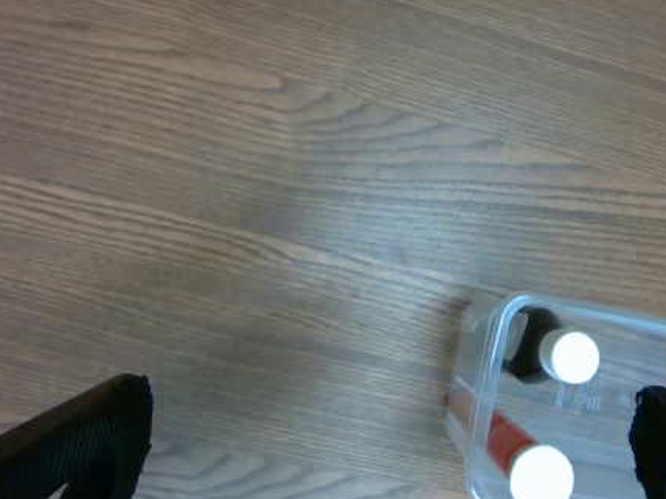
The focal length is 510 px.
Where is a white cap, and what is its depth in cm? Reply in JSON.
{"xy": [541, 474], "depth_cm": 25.0}
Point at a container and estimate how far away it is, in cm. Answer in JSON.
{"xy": [590, 432], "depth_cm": 41.3}
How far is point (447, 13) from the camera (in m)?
0.420
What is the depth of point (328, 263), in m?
0.389
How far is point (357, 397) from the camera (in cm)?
38.6
